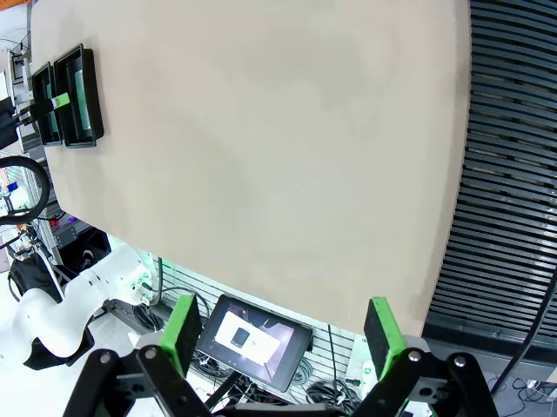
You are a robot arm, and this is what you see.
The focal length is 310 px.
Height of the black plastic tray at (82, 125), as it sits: 25mm
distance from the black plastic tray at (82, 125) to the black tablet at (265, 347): 608mm
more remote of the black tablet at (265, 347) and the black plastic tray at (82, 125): The black tablet
